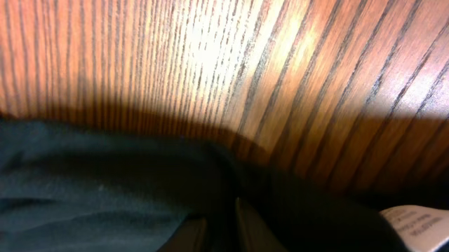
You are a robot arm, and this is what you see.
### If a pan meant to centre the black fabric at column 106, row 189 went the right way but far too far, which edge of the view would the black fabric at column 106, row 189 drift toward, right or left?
right

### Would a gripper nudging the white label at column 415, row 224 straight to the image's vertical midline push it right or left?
left

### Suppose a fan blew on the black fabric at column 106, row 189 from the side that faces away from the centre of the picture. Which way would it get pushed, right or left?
right

